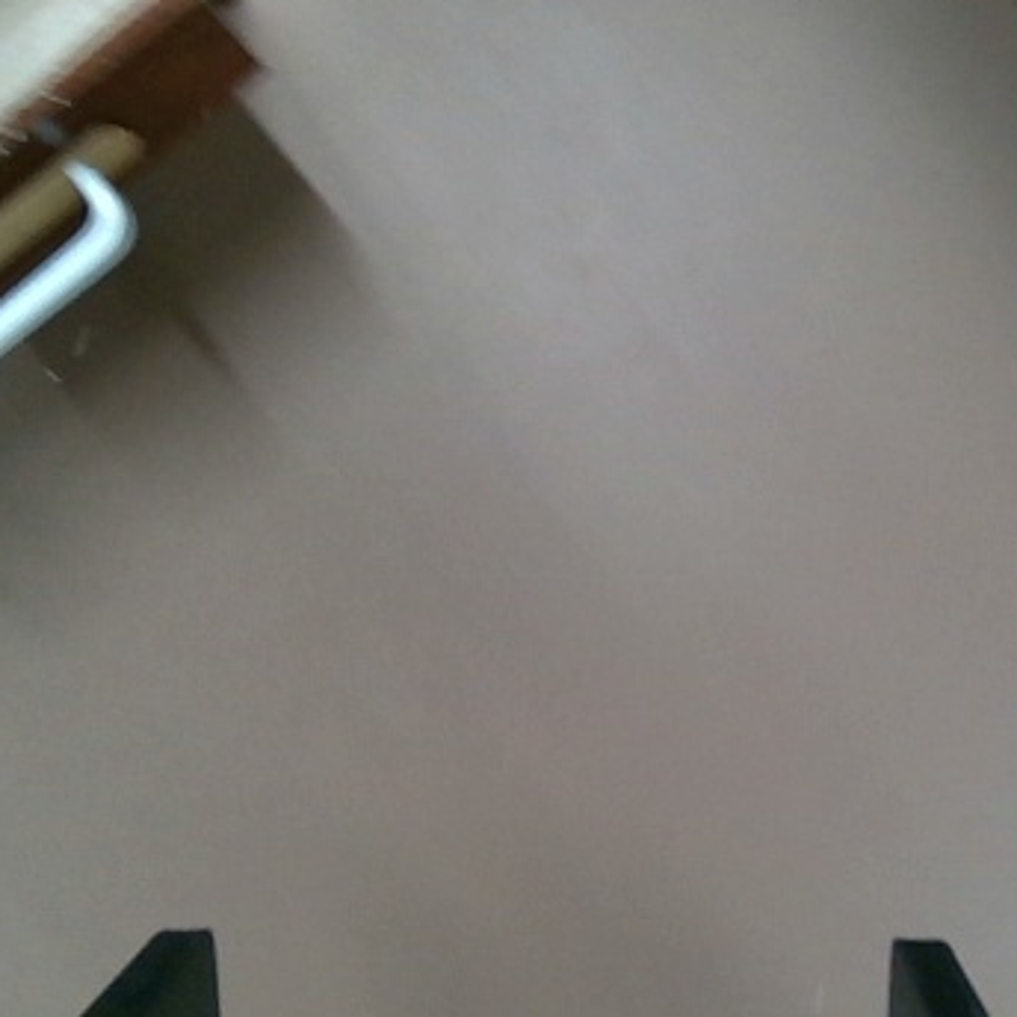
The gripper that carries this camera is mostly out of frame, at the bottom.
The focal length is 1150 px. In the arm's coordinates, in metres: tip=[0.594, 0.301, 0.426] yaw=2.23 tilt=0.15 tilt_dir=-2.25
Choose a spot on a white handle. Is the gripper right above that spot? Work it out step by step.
White handle: pixel (96, 249)
Where the gripper would land: (642, 694)
Error right in the image ≈ -0.211 m
Error up in the image ≈ 0.193 m
Image right, in the arm's axes = (cos(yaw), sin(yaw)) = (cos(2.23), sin(2.23)) = (-0.612, 0.790)
Image up, in the arm's axes = (-sin(yaw), cos(yaw)) = (-0.790, -0.612)
Move = error right · image right + error up · image up = -0.211 · (-0.612, 0.790) + 0.193 · (-0.790, -0.612) = (-0.023, -0.285) m
Target = tip + move = (0.594, 0.301) + (-0.023, -0.285) = (0.571, 0.016) m
Distance to move = √((-0.023)² + (-0.285)²) = 0.286 m
Lined up (within 0.02 m)? 0.286 ≥ 0.02, so no
